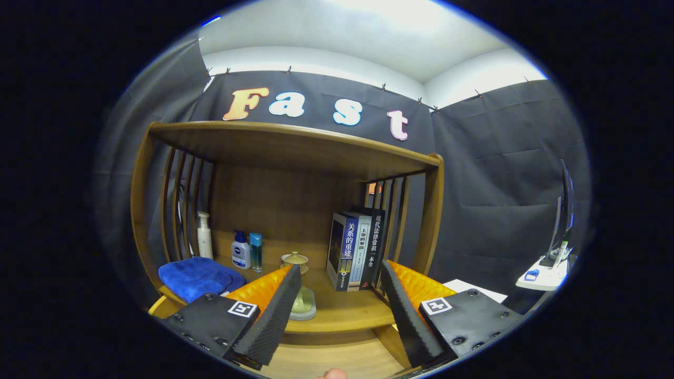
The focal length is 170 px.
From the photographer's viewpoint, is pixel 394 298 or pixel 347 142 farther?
pixel 347 142

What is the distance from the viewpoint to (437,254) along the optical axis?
110.6 cm

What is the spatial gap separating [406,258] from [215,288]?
1.16m

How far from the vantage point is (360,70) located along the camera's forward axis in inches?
49.16

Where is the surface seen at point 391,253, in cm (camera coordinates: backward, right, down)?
(-39.8, 12.6, 16.5)

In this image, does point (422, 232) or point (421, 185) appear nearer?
point (422, 232)

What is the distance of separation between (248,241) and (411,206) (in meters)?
1.01

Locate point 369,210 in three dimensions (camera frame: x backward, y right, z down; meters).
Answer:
(-0.426, 0.072, 0.039)

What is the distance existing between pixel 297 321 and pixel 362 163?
39.8 centimetres

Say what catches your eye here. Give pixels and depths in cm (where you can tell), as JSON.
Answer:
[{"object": "open wooden cabinet", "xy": [294, 152], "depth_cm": 32.0}, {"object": "white pump bottle", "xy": [205, 235], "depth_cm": 37.6}, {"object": "clear dish", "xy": [303, 305]}, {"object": "small white-and-blue bottle", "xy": [240, 251], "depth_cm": 41.9}, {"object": "folded blue towel", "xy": [197, 276]}, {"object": "small lidded cup", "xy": [296, 260], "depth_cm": 46.0}]

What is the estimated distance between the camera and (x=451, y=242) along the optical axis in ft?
3.35

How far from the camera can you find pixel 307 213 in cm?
55.8

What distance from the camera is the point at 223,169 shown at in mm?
485

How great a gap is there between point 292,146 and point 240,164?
0.963 ft

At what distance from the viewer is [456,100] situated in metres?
1.27

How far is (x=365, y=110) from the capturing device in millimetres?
1053

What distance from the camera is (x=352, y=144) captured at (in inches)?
9.75

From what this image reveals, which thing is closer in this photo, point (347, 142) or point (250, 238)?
point (347, 142)
